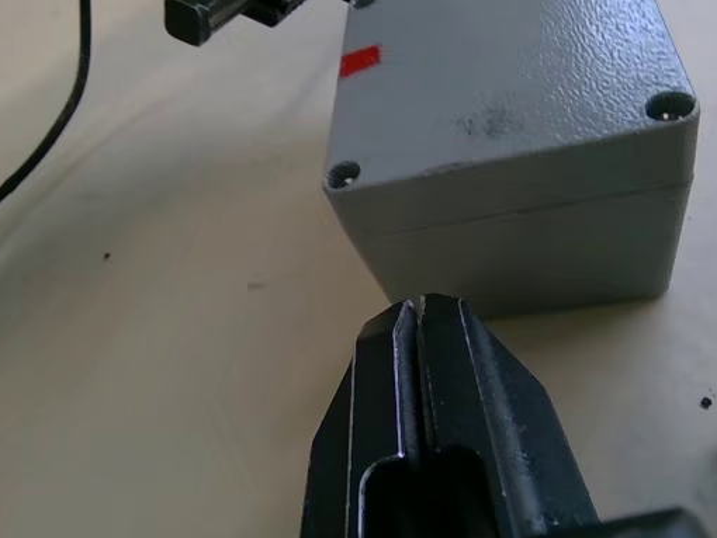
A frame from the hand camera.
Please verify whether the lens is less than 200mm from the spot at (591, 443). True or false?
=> true
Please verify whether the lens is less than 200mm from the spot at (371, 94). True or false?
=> true
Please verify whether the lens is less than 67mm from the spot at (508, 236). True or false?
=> false
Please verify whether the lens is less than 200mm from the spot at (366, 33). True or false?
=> true
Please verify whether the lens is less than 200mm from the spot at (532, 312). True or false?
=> true
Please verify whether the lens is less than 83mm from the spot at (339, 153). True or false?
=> false
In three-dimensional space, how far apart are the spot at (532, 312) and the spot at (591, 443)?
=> about 33mm
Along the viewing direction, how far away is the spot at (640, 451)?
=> about 111mm
